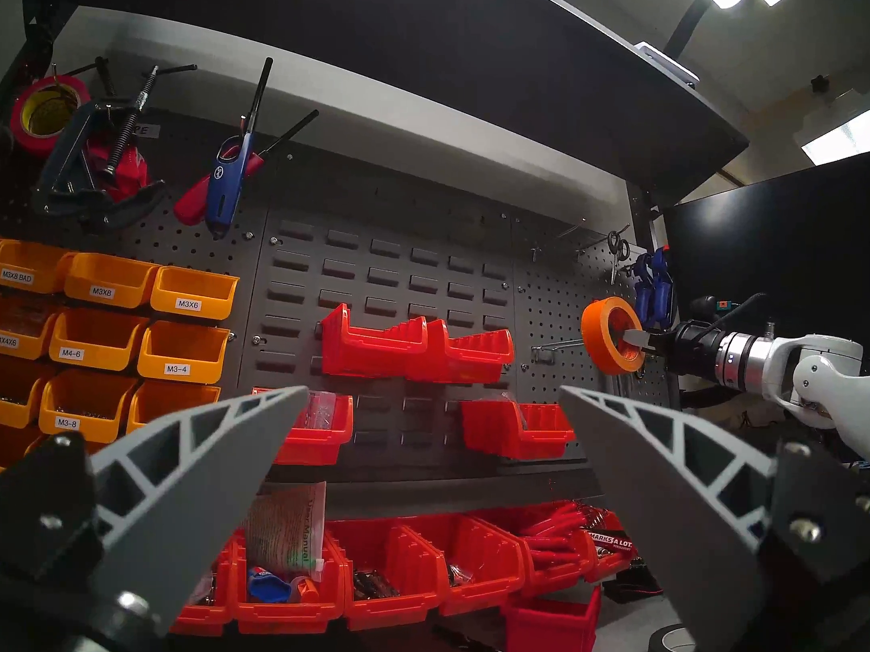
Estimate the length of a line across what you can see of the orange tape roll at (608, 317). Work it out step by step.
Physical span ~ 11.5 cm
Edges: (605, 299), (620, 374)
Span in the image = sqrt((620 - 605)**2 + (374 - 299)**2) = 76 px
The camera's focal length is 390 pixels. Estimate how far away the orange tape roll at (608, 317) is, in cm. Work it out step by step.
Distance from the camera = focal length * physical span / span in the image = 390 * 11.5 / 76 = 59.0 cm
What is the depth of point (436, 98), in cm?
77.1
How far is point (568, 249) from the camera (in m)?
0.85
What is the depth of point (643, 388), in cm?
83.7
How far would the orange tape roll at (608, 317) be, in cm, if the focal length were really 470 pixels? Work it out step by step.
Distance from the camera = focal length * physical span / span in the image = 470 * 11.5 / 76 = 71.1 cm
